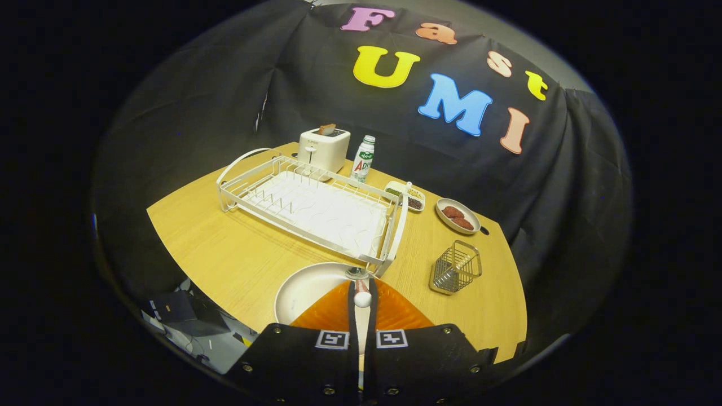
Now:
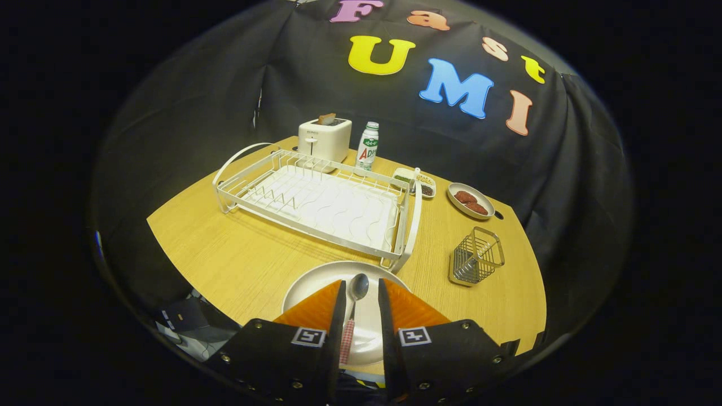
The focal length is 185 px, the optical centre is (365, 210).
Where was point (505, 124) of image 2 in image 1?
[499, 142]
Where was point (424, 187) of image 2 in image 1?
[413, 201]
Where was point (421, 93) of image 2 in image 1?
[419, 109]
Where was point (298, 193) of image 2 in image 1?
[295, 198]
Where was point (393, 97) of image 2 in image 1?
[393, 111]
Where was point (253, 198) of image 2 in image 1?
[253, 200]
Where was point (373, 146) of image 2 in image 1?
[368, 159]
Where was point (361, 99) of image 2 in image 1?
[361, 110]
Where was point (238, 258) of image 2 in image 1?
[235, 255]
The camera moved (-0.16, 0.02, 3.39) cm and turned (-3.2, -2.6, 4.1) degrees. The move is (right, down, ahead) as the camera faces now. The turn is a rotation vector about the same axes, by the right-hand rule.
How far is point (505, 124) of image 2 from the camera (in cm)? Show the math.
Same point in image 1: (499, 142)
Lens distortion: too large to triangulate
Depth by eye ≈ 63.5 cm
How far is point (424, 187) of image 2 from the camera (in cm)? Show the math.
Same point in image 1: (413, 201)
Lens distortion: small
Corrected for the turn = (413, 201) rotated by (3.2, 2.6, -4.1) degrees = (421, 187)
Shift in x = 421 - 424 = -3 px, too small to triangulate
Depth by eye ≈ 60.1 cm
